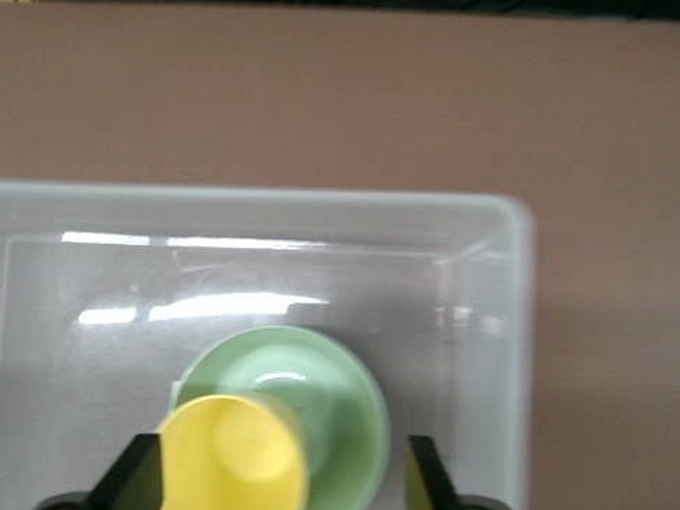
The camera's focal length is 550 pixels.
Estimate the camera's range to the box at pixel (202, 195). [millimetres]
261
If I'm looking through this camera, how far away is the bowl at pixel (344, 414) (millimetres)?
337
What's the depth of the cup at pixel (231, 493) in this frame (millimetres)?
306
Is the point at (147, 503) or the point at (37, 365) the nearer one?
point at (147, 503)
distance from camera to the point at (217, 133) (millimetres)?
362
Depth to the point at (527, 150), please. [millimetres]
360
